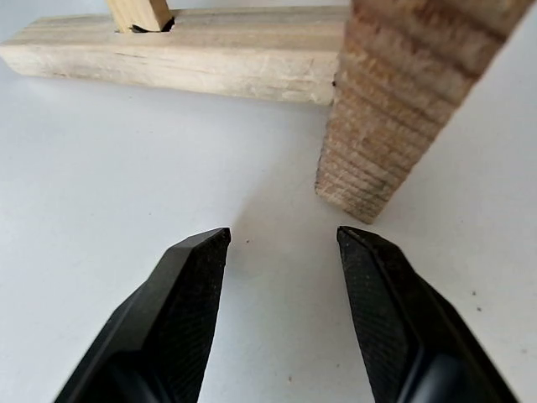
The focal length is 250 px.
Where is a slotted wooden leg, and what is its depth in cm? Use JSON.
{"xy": [135, 16], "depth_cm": 13.0}
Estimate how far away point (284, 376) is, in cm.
8.0
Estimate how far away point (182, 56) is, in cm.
12.5
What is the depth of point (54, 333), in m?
0.10
